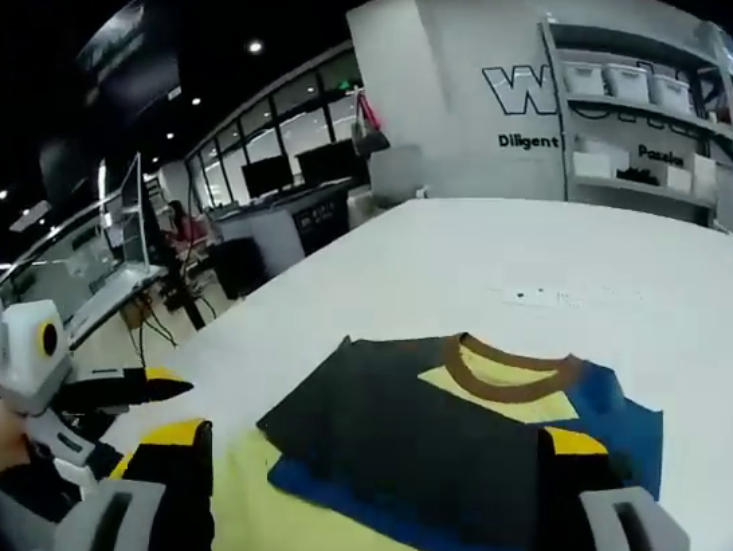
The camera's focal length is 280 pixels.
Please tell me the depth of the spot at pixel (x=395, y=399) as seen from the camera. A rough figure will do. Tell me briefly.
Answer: 23 centimetres from the camera.
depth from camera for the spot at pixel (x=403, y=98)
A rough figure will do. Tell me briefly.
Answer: 208 centimetres, roughly.
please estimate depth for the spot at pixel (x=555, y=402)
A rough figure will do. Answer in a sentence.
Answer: It's 18 centimetres away.
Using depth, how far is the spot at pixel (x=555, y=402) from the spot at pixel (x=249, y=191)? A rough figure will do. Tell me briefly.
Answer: Straight line: 279 centimetres.
